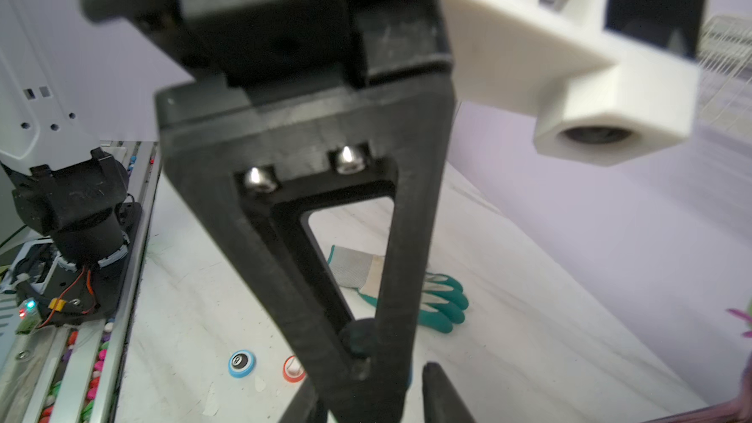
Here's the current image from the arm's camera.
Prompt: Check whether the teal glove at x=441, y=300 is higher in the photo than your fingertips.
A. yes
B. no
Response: A

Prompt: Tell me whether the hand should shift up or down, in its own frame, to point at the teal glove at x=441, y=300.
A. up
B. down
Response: B

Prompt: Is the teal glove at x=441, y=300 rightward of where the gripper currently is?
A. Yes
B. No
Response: A

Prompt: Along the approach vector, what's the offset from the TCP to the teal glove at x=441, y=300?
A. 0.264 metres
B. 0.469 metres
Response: A

